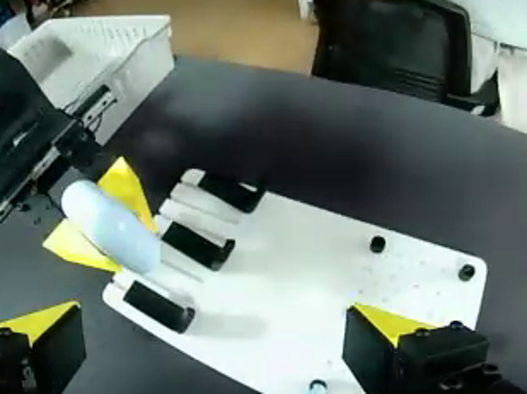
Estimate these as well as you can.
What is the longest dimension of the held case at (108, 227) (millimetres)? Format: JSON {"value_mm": 57}
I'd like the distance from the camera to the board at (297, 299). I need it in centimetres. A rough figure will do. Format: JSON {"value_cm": 26}
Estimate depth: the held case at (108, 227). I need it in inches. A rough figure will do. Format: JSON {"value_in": 6}
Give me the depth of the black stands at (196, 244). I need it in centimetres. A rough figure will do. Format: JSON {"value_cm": 29}
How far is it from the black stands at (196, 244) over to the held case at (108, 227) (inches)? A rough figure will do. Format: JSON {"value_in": 6}
